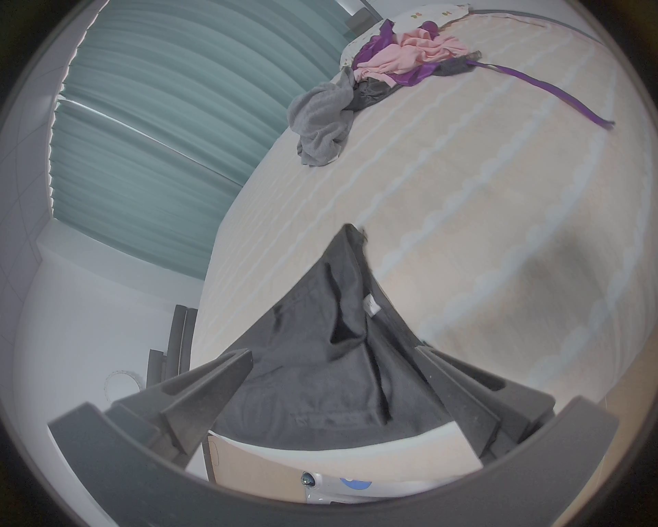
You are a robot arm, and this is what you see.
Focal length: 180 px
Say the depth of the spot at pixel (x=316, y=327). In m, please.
About 0.201 m
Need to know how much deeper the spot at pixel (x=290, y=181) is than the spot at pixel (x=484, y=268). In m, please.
About 0.351 m
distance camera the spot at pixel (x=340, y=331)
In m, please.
About 0.174 m
